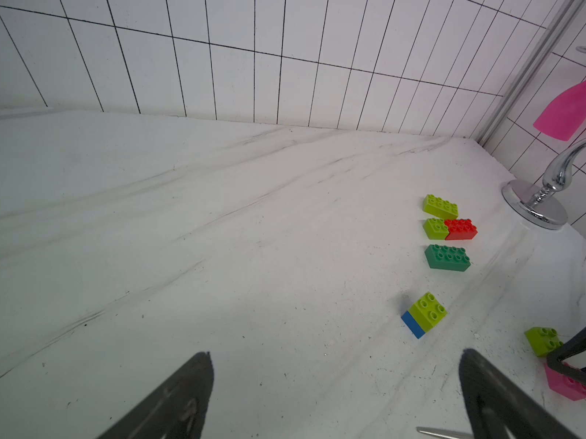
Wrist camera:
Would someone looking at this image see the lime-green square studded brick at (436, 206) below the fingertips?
no
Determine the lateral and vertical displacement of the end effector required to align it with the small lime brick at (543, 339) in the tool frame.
287 millimeters right, 196 millimeters down
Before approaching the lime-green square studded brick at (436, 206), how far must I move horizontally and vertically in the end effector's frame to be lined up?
200 millimeters right, 101 millimeters down
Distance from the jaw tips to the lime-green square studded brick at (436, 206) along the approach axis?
365 millimeters
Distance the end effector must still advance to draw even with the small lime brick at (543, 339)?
166 millimeters
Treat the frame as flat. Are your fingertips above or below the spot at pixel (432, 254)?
below
